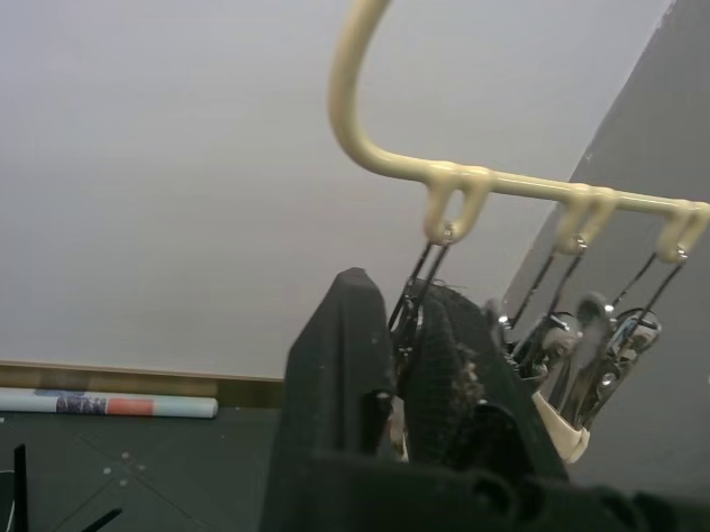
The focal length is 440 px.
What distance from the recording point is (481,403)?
2.55 inches

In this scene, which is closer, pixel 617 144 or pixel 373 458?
pixel 373 458

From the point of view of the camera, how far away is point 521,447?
6.3 centimetres

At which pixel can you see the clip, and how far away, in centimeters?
(417, 308), 8.8 centimeters

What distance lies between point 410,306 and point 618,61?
84.7 cm

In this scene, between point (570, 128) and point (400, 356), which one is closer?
point (400, 356)

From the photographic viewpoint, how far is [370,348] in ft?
0.23

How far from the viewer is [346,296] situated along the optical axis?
0.08 meters

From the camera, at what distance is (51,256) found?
0.74m

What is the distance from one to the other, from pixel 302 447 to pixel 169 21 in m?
0.67

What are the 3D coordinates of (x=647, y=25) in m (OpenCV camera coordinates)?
(0.467, -0.384, 0.702)

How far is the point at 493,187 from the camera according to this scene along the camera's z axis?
12.3cm

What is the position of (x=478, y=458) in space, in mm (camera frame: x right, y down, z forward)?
(18, 29, 66)

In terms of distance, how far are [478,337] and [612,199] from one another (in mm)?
116

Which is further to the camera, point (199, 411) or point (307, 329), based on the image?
point (199, 411)

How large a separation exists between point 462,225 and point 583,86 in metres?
0.77

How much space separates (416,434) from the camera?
7.6cm

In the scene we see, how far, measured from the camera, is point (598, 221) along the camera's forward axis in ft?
0.51
